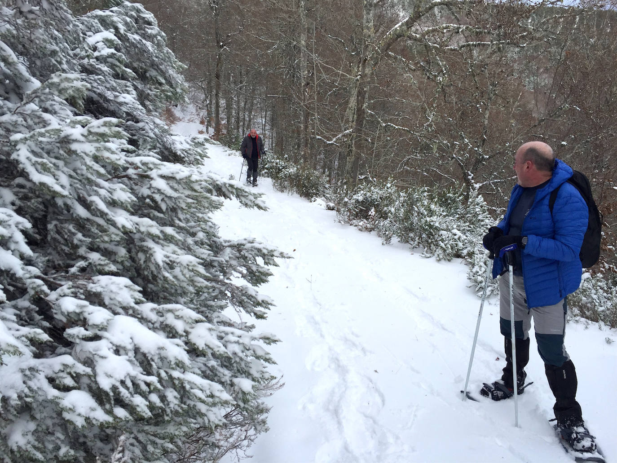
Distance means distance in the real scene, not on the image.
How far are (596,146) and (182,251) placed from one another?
40.8 ft

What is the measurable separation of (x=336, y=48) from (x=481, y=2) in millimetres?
7025

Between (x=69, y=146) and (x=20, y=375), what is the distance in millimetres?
984

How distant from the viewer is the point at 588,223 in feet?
8.30

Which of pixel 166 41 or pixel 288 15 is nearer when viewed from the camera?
pixel 166 41

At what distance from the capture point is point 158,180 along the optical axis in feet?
5.92

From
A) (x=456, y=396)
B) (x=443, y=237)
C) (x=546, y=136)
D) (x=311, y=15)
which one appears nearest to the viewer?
(x=456, y=396)

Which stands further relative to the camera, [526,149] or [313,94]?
[313,94]

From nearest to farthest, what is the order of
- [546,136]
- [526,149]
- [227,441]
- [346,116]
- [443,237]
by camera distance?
[227,441] → [526,149] → [443,237] → [546,136] → [346,116]

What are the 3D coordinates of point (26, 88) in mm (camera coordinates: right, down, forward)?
(-1611, -816, 1956)

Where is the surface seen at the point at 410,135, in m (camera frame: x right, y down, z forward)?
(3.55, -3.33, 11.93)

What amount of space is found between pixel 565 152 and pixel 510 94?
8.79 ft

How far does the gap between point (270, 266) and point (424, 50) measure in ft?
33.5

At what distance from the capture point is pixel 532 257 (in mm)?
2650

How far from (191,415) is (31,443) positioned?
0.64 m

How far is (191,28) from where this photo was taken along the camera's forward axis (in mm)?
28250

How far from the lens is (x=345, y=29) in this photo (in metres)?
14.6

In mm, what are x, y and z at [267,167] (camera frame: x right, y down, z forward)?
(-1801, -2815, 15000)

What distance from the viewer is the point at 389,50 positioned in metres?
12.4

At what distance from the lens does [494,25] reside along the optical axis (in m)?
8.65

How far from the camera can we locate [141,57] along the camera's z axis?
3244 millimetres

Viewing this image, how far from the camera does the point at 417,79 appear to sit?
39.5ft

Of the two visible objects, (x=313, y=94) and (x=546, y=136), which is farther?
(x=313, y=94)
